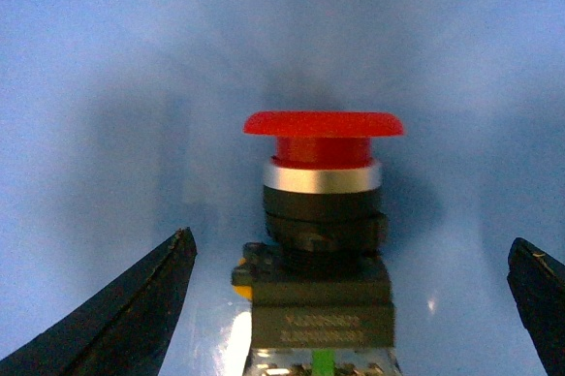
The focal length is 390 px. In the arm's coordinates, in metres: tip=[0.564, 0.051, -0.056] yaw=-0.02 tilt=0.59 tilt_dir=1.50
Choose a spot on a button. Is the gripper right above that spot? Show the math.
Button: pixel (323, 235)
Spot straight below the gripper: (343, 234)
Offset right in the image ≈ -0.006 m
Offset up in the image ≈ 0.002 m
Image right, in the arm's axes = (cos(yaw), sin(yaw)) = (cos(-0.02), sin(-0.02)) = (1.000, -0.020)
Image up, in the arm's axes = (-sin(yaw), cos(yaw)) = (0.020, 1.000)
Move = offset right * image right + offset up * image up = -0.006 * (1.000, -0.020) + 0.002 * (0.020, 1.000) = (-0.006, 0.002) m
Goal = tip + move = (0.564, 0.051) + (-0.006, 0.002) = (0.558, 0.053) m
Length of the move = sqrt((-0.006)^2 + 0.002^2) = 0.006 m
Lined up (within 0.02 m)? 0.006 < 0.02, so yes
